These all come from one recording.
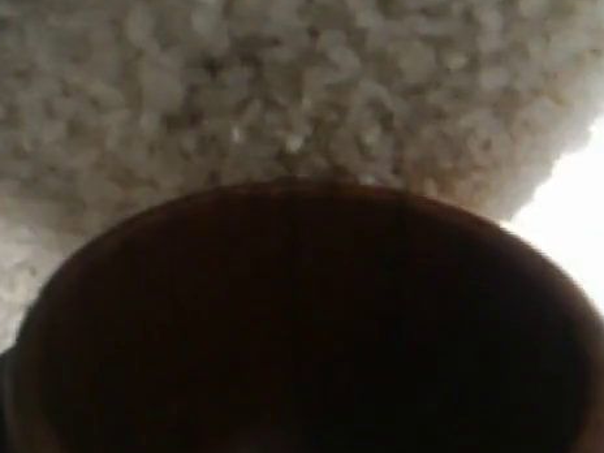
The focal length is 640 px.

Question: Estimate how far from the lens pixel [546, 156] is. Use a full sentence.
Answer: The estimated depth of pixel [546, 156] from the camera is 0.200 metres.

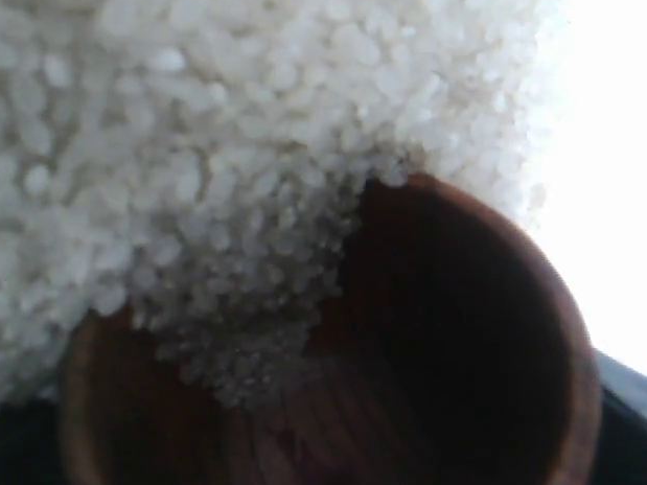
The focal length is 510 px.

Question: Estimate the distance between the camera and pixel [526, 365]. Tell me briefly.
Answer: Pixel [526, 365] is at a depth of 0.083 metres.

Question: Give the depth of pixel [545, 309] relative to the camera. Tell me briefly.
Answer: Along the camera's viewing axis, pixel [545, 309] is 0.079 metres out.

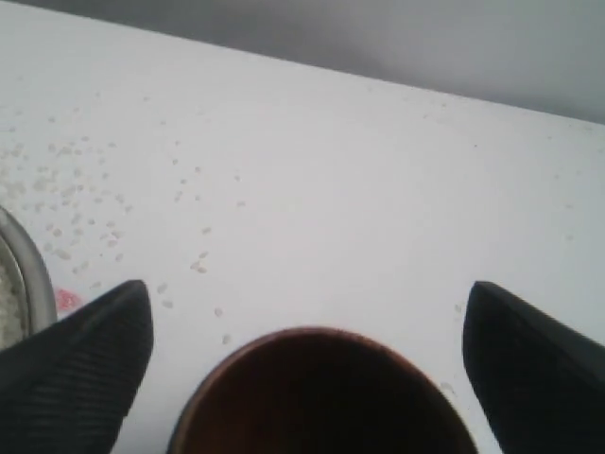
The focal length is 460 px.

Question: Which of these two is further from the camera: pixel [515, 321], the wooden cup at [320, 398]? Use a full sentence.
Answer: Of pixel [515, 321] and the wooden cup at [320, 398], the more distant from the viewpoint is the wooden cup at [320, 398].

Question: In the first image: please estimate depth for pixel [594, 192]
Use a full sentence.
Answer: Relative to the camera, pixel [594, 192] sits at a depth of 0.241 metres.

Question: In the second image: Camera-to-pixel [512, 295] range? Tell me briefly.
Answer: Looking through the camera, pixel [512, 295] is about 0.084 metres away.

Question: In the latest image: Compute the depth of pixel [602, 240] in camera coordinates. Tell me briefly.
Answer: Looking through the camera, pixel [602, 240] is about 0.297 metres away.

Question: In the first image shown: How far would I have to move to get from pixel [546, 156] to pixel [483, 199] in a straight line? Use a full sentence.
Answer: The segment joining pixel [546, 156] and pixel [483, 199] has a length of 0.023 metres.

